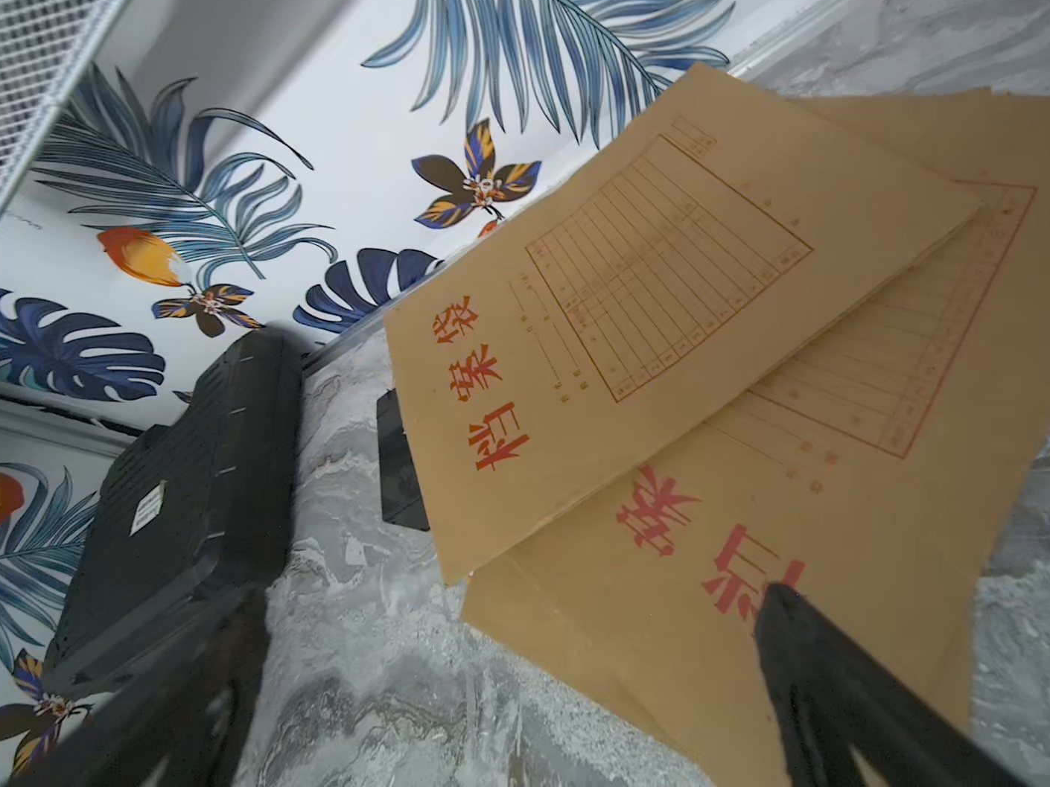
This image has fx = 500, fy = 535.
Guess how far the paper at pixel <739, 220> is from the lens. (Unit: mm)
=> 328 millimeters.
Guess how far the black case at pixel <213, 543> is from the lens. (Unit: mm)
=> 451 millimeters.
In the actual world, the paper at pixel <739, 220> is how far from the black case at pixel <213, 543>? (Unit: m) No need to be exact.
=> 0.50 meters.
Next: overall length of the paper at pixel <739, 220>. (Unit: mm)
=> 352 millimeters.
